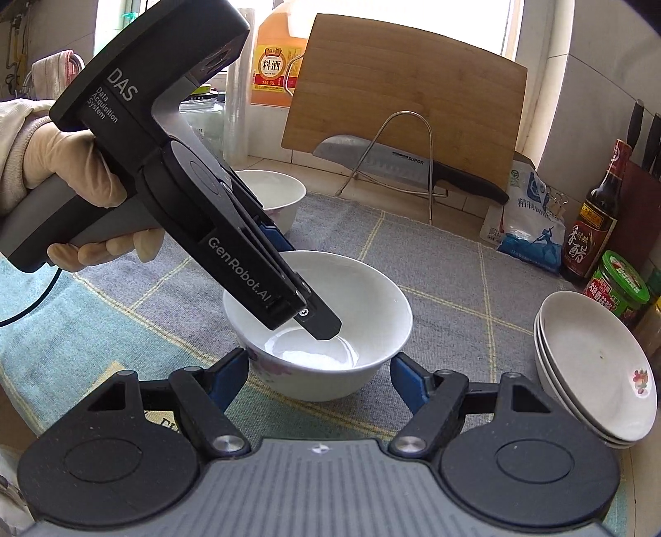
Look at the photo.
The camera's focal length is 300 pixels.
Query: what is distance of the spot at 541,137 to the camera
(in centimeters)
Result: Depth: 38.8 centimeters.
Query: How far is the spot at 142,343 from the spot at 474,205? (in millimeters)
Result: Estimated: 531 millimeters.
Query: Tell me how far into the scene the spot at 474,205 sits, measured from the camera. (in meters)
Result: About 0.485 meters from the camera.
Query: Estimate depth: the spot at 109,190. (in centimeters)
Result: I'd estimate 10.4 centimeters.
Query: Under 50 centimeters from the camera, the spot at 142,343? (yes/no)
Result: Yes.
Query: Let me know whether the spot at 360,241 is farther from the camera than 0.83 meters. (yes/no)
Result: No.
